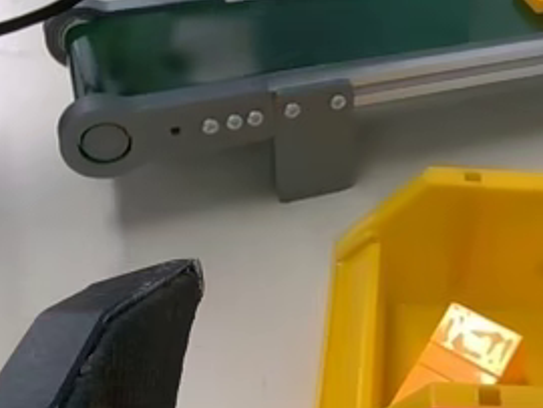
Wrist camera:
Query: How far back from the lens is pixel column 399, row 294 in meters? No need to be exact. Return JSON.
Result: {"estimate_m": 0.36}
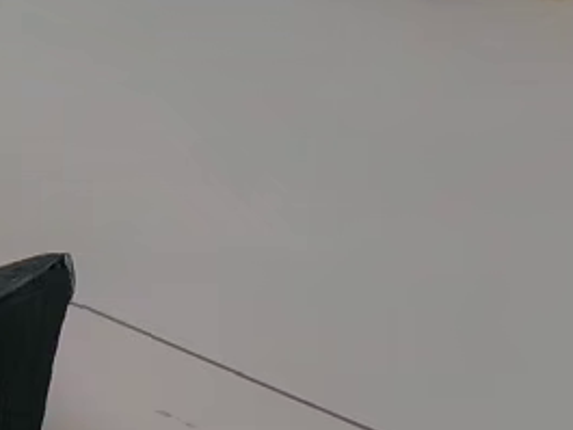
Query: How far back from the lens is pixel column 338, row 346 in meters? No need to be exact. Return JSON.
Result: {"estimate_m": 0.29}
